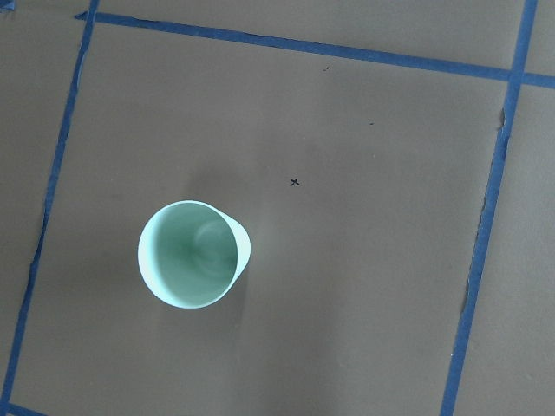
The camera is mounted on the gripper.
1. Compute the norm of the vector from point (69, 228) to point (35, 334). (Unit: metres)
roughly 0.109 m
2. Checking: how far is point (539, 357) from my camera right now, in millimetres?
roughly 326 mm
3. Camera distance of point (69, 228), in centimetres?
roughly 39.1 cm
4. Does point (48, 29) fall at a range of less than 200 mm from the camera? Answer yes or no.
no
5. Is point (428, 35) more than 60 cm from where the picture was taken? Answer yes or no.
no
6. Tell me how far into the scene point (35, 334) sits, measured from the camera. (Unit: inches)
roughly 15.4 in
